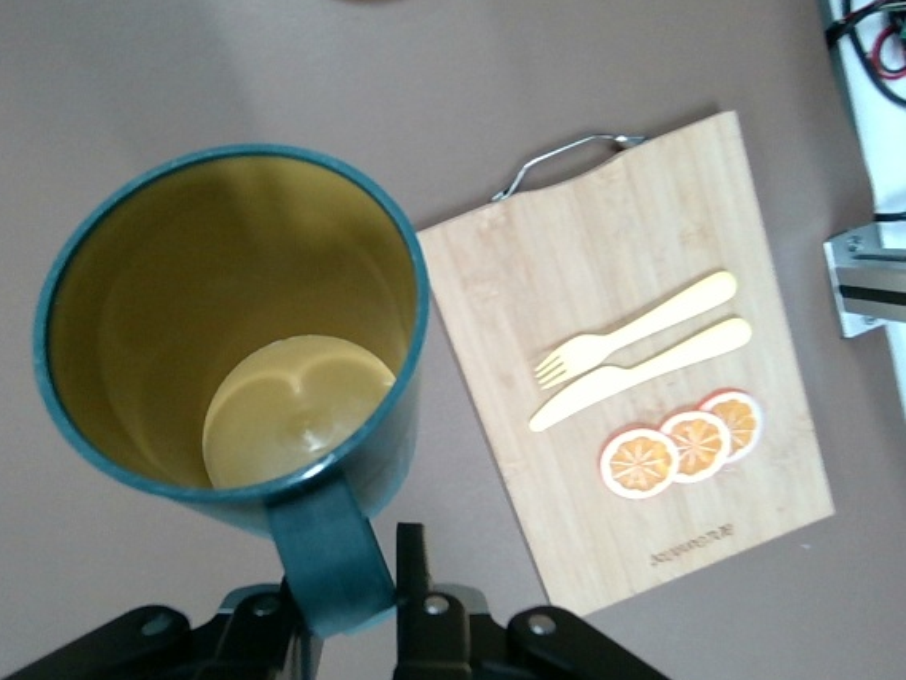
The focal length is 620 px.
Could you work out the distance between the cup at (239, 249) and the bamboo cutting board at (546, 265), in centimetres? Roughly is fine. 30 cm
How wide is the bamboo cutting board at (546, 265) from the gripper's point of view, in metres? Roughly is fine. 0.24 m
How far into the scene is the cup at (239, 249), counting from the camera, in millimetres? 168 mm
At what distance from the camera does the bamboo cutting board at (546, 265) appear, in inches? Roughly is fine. 17 in
